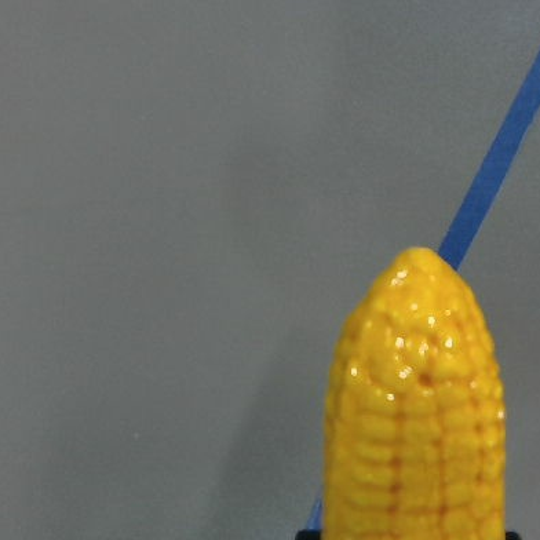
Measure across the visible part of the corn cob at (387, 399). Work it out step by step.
Actual size ~ 3.8 cm
Opposite edges: (326, 398), (501, 401)
Size in the image = sqrt((501 - 326)**2 + (401 - 398)**2) = 175 px
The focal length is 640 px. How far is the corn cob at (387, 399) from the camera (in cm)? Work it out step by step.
Depth = focal length * actual size / size in the image = 640 * 3.8 / 175 = 13.9 cm
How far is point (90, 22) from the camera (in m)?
0.250
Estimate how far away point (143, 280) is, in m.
0.255
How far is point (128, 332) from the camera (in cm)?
25.6
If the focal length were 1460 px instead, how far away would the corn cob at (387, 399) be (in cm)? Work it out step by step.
Depth = focal length * actual size / size in the image = 1460 * 3.8 / 175 = 31.7 cm
